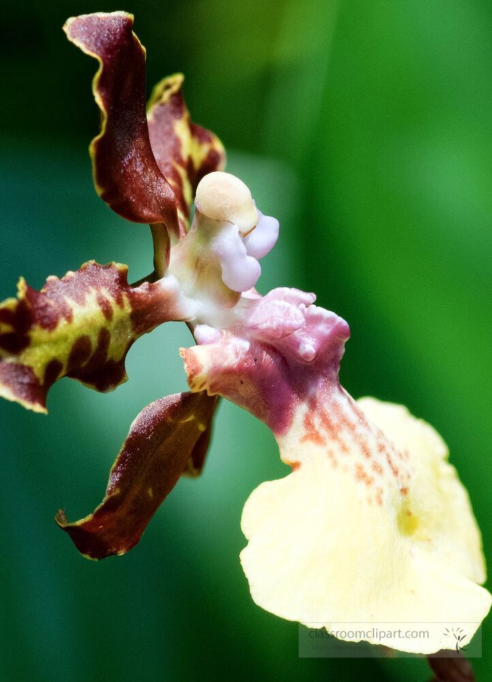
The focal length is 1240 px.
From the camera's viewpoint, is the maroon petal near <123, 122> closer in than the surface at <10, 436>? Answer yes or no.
yes

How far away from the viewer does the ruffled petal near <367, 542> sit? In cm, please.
7.1 centimeters

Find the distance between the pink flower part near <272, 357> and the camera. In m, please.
0.074 meters

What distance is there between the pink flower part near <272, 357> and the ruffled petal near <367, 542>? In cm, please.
1.2 centimeters

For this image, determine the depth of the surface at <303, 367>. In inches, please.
2.9 inches

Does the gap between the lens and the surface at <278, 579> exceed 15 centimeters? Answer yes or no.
no

